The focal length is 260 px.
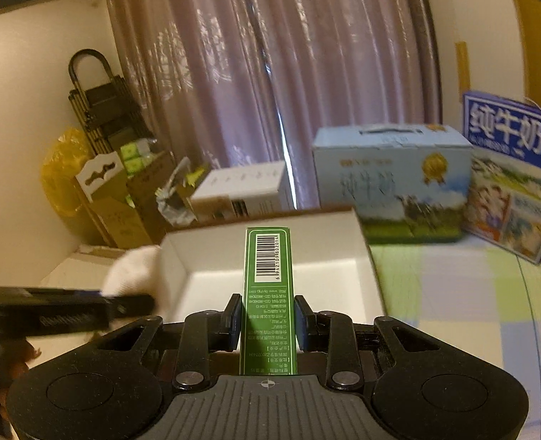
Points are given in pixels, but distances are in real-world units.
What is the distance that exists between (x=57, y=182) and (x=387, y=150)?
1.501 m

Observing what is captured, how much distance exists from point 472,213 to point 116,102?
1995 mm

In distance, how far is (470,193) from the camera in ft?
1.329

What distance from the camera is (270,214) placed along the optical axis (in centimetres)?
43.1

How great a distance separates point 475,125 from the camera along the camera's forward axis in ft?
1.113

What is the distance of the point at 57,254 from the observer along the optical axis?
1.246 metres

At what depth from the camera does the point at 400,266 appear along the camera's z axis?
1.396 ft

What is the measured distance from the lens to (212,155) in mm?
1654

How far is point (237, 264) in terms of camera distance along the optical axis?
494 mm

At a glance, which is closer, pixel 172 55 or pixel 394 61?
pixel 394 61

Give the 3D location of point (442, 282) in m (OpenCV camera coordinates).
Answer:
(0.288, 0.099, 0.371)

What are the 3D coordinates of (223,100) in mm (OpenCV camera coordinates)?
(-268, -693, 1418)

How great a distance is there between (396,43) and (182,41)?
3.760 feet

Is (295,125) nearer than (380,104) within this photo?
No

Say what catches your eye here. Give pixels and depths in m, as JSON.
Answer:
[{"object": "checked tablecloth", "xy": [464, 294], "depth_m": 0.336}, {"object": "white cloth", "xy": [136, 272], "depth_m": 0.190}, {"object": "long green carton", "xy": [268, 276], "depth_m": 0.140}]

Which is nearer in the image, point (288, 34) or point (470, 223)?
point (470, 223)

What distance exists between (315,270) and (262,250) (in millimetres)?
330

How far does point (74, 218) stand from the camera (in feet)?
4.199
